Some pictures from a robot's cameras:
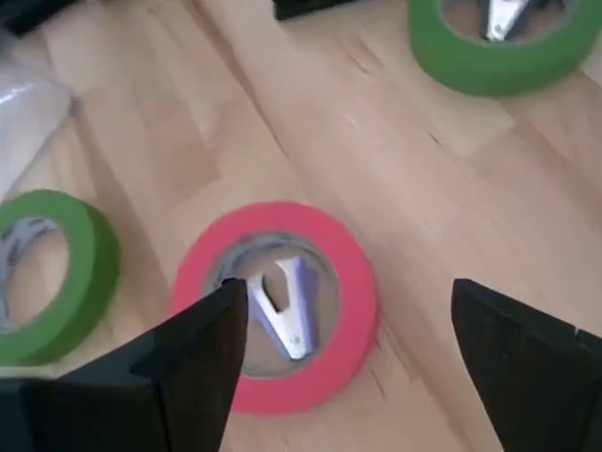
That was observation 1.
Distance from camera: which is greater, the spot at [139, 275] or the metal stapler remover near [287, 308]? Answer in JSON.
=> {"answer": "spot at [139, 275]"}
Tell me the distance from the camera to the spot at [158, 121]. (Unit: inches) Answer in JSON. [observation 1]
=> {"answer_in": 12.8}
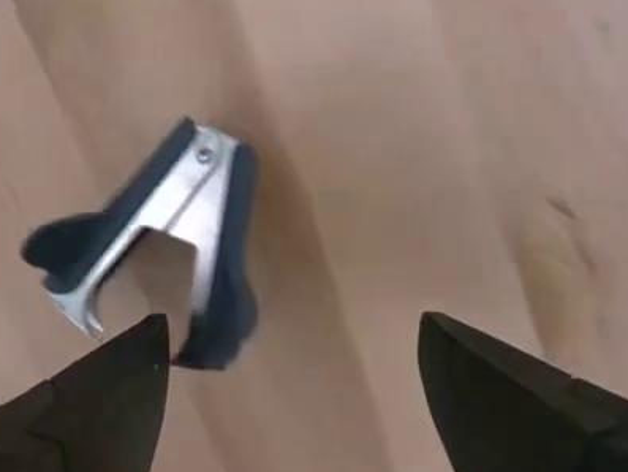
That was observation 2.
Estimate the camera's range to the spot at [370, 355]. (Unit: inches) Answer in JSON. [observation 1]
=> {"answer_in": 8.8}
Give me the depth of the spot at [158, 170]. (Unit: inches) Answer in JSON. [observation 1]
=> {"answer_in": 12.1}
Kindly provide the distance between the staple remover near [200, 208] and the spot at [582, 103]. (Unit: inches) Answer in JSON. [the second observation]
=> {"answer_in": 3.4}
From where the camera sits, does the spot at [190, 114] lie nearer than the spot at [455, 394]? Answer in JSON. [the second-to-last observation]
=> {"answer": false}
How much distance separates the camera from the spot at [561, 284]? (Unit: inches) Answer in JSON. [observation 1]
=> {"answer_in": 8.2}
